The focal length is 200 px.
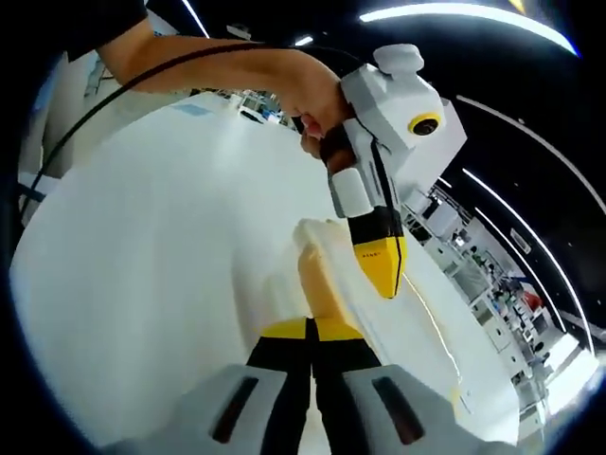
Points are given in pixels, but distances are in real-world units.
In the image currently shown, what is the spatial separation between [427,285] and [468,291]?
65.12 inches

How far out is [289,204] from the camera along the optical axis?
0.390 m

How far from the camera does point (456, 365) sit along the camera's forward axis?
10.48 inches

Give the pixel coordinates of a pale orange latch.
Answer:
[317,273]

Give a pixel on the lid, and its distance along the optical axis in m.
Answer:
(398,332), 0.264 m

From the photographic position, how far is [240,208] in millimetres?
283

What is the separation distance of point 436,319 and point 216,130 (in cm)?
79.4

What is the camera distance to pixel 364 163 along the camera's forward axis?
12.5 centimetres

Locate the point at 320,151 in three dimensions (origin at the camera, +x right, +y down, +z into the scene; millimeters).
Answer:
(5, -60, 141)

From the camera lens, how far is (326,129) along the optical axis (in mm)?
136

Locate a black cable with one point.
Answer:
(135, 81)

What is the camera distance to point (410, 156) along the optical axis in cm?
255.4

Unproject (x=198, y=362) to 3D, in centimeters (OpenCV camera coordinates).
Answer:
(-8.2, 9.4, 10.2)

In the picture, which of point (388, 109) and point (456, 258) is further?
point (456, 258)

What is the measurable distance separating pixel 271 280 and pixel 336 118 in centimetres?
17.2

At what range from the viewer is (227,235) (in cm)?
22.4

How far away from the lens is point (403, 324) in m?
0.289

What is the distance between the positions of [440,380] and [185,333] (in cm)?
36.5

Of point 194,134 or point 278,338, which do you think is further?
point 194,134

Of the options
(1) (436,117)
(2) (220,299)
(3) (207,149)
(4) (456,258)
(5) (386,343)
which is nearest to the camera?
(1) (436,117)
